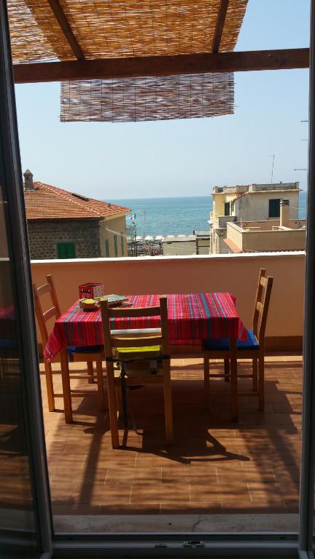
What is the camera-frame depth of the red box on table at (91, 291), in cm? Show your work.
Opposite edges: (78, 290), (103, 290)
True size across the view ~ 17.5 cm
Apparent size = 103 - 78 = 25 px
Focal length ~ 490 px
Depth = focal length * true size / apparent size = 490 * 17.5 / 25 = 343.0 cm
